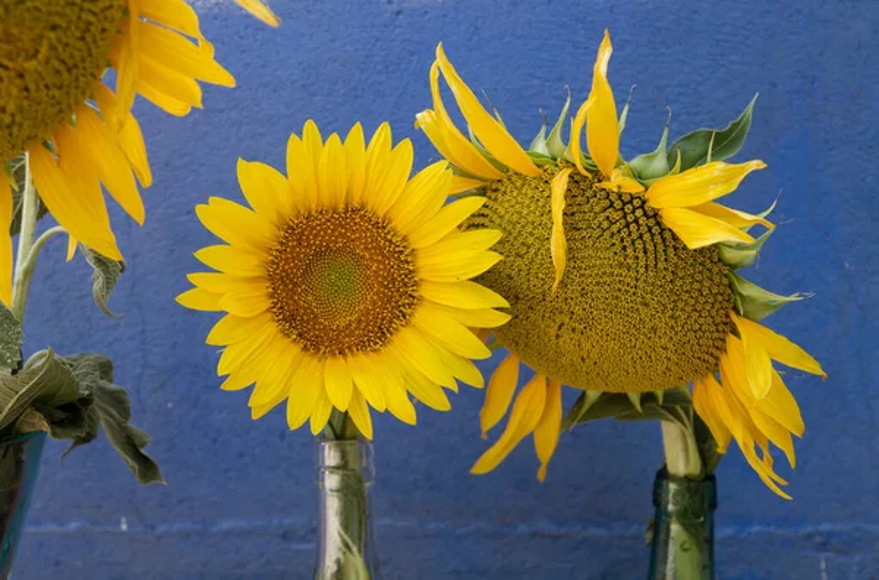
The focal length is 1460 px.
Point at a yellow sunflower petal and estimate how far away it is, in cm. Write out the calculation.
Location: (602, 113)
Edge pixels: (605, 30), (607, 176)
Size in pixels = sqrt((607 - 605)^2 + (176 - 30)^2) = 146 px
Physical size: about 6.9 cm
Distance = focal length * physical size / size in pixels = 1460 * 6.9 / 146 = 69.0 cm
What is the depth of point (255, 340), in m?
0.70
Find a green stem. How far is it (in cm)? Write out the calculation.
Location: (25, 243)
Edge pixels: (18, 320), (30, 157)
Size in pixels = sqrt((30 - 18)^2 + (320 - 157)^2) = 163 px
Physical size: about 8.1 cm
Distance = focal length * physical size / size in pixels = 1460 * 8.1 / 163 = 72.6 cm
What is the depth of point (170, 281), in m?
0.93
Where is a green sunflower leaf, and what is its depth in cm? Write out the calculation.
Location: (720, 139)
Edge pixels: (668, 164), (750, 122)
Size in pixels = sqrt((750 - 668)^2 + (164 - 122)^2) = 92 px
Physical size: about 4.5 cm
Distance = focal length * physical size / size in pixels = 1460 * 4.5 / 92 = 71.4 cm
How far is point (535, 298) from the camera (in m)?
0.70
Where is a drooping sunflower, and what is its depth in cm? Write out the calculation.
Location: (618, 274)
Edge pixels: (434, 63), (781, 494)
Size in pixels = sqrt((781 - 434)^2 + (494 - 63)^2) = 553 px
Physical size: about 26.6 cm
Distance = focal length * physical size / size in pixels = 1460 * 26.6 / 553 = 70.2 cm
